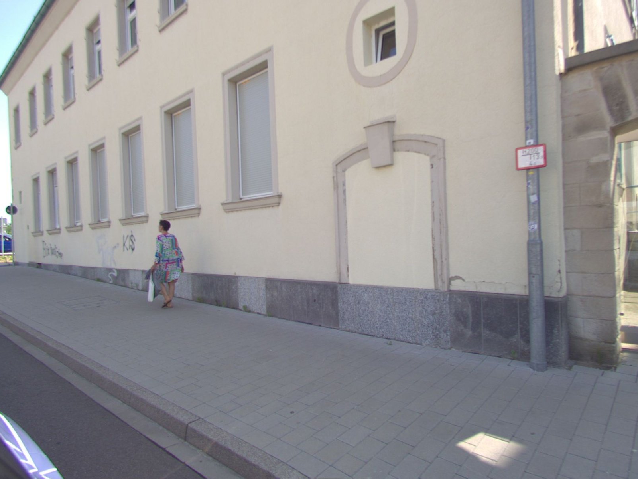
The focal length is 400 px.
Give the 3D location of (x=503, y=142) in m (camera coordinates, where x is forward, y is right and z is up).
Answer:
(3.92, 1.85, 0.94)

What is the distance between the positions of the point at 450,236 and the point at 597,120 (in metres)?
1.69

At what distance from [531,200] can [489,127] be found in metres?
0.84

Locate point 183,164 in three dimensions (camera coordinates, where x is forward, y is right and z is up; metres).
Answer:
(8.73, -2.93, 1.58)

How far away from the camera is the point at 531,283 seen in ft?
12.4

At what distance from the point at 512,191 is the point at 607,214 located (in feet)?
2.67

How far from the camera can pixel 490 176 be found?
13.2ft

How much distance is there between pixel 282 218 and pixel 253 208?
2.54 feet

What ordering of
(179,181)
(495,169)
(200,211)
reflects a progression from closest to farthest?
(495,169), (200,211), (179,181)

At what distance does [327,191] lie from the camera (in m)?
5.58

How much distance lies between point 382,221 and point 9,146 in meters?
22.5

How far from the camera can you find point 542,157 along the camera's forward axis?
351 cm

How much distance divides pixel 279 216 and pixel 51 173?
13.6 metres

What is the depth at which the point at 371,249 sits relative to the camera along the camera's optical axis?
16.6 ft

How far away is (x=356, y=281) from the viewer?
17.2ft

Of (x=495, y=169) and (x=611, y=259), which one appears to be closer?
(x=611, y=259)

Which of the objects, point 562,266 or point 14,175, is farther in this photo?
point 14,175

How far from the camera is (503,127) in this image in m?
3.91

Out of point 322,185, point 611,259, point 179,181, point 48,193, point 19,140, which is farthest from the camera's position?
point 19,140

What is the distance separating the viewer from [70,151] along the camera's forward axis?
529 inches

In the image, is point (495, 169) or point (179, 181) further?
point (179, 181)

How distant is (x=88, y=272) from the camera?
1255 cm

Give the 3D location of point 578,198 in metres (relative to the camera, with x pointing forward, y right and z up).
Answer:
(3.66, 2.44, 0.37)
